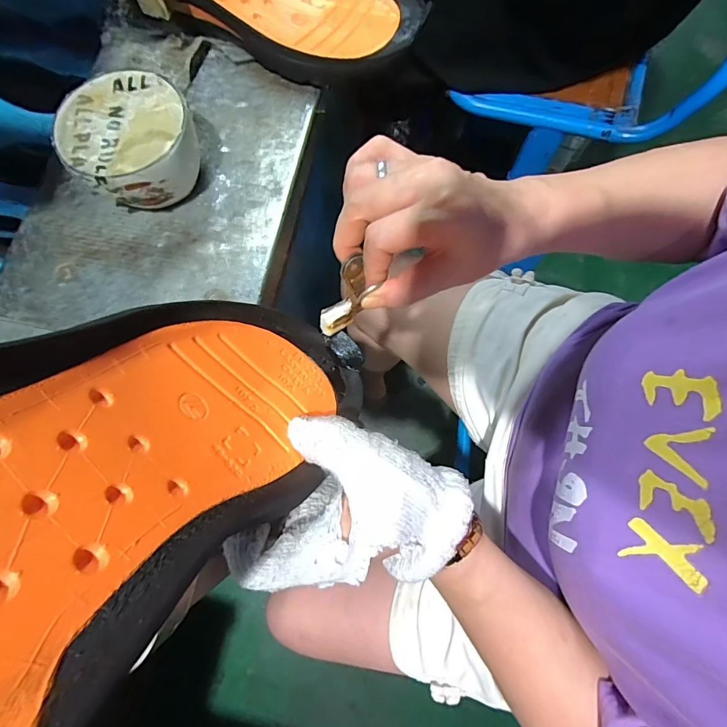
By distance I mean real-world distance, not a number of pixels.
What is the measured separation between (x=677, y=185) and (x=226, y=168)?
1.202ft

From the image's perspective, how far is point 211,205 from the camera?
0.369m

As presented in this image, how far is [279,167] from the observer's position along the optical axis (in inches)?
14.96

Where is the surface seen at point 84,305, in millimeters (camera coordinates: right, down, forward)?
(-245, -51, 350)

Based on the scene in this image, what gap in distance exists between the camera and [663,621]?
183 mm

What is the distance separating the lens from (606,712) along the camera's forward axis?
0.221 metres

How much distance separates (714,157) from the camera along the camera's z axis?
0.907 ft

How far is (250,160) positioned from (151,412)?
1.019 feet

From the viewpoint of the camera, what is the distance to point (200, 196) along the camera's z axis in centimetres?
37.2

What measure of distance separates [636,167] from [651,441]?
18.8cm

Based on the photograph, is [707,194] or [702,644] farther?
[707,194]

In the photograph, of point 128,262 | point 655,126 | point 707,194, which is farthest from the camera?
point 655,126

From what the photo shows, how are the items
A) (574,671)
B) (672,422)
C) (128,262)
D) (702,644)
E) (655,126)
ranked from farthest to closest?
(655,126) > (128,262) > (574,671) > (672,422) > (702,644)

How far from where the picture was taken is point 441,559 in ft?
0.690

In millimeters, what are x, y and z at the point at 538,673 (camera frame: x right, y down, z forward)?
(103, 183, 235)

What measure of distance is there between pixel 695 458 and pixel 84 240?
0.483m

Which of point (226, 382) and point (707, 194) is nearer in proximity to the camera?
point (226, 382)

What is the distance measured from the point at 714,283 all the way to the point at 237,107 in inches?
16.68

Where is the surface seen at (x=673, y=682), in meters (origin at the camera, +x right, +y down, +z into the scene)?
(0.137, 0.141, 0.176)

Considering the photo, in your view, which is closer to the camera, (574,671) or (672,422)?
(672,422)

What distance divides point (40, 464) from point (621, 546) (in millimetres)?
259

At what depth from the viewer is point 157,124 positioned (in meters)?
0.373

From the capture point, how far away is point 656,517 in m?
0.202
